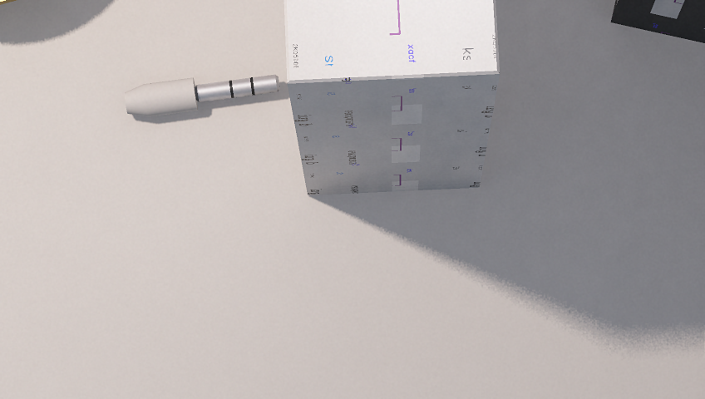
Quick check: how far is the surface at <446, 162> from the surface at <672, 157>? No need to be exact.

9 centimetres

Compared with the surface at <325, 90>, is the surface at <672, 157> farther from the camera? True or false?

true

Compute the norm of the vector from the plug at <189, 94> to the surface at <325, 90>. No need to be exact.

16 centimetres

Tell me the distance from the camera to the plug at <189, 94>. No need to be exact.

84 centimetres

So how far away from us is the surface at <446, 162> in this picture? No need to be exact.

80 centimetres

